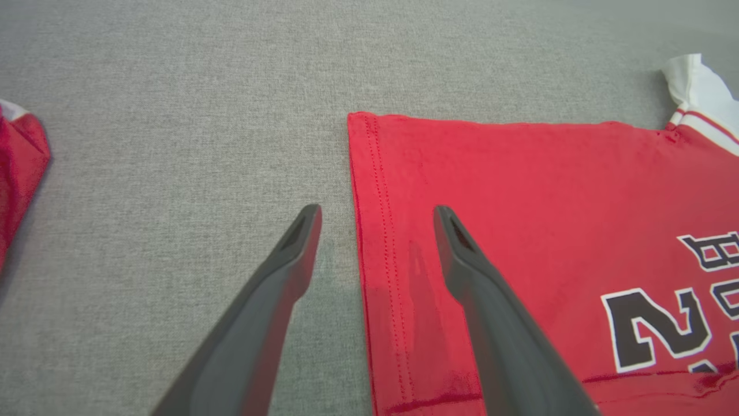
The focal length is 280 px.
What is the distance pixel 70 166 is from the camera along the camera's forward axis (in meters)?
0.15

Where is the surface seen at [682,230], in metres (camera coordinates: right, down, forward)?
(0.218, 0.021, 0.185)

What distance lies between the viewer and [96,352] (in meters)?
0.12

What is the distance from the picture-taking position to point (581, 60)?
0.785 ft

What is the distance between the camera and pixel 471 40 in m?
0.23

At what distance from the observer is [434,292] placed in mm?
151

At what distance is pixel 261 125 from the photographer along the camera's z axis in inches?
6.75

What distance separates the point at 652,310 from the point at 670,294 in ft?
0.07

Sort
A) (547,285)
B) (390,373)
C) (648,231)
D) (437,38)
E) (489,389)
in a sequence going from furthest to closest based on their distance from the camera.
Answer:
(437,38), (648,231), (547,285), (390,373), (489,389)

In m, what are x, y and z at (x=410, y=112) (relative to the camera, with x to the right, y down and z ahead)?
(0.028, -0.058, 0.189)

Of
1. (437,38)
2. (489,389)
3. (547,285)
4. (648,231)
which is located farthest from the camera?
(437,38)

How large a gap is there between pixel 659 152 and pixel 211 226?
311 mm

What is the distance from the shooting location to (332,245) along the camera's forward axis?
152mm

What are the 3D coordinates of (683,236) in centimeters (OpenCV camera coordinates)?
(21.8, 2.6, 18.4)

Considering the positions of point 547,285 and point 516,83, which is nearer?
point 547,285

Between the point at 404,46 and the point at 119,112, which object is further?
the point at 404,46

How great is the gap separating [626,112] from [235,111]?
0.29 meters

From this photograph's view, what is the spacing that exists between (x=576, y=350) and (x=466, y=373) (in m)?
0.07

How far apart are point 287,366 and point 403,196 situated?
105 mm

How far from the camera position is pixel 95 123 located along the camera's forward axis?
0.16 meters

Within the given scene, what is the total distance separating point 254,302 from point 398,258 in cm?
9.5

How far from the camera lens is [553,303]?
158 mm

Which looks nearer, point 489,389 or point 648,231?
point 489,389
